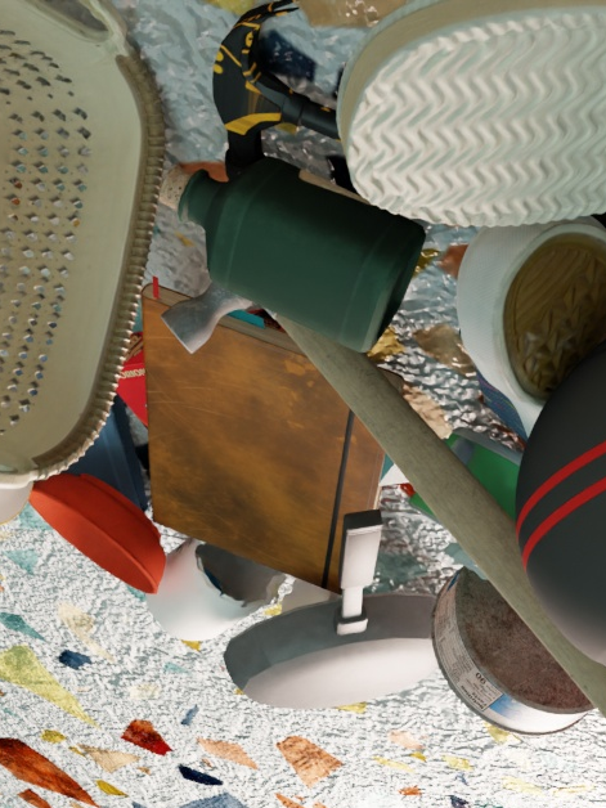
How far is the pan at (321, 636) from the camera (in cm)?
80.9
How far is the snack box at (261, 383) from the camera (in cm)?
78.3
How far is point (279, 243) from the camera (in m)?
0.572
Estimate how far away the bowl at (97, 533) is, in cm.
87.3
